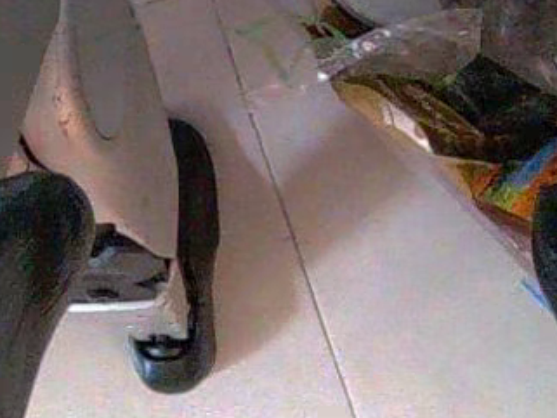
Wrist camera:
(1) Is it the case that pixel (84, 155) lies farther from the camera than pixel (183, 361)? Reply YES or NO.
Solution: NO
(2) Need the farther of pixel (0, 202) and pixel (125, 120) from the camera.
Solution: pixel (125, 120)
(3) what depth is pixel (370, 401) at
(in inches)
Solution: 21.9
(4) Give me the direct distance from pixel (183, 361) to pixel (370, 401). (in inches)
Solution: 5.9
(5) Estimate the real-world distance between pixel (254, 302) and pixel (84, 155). (in inches)
Solution: 14.3
(6) If I'm looking through this camera, how far away is pixel (379, 295)? (in inches)
Solution: 21.7
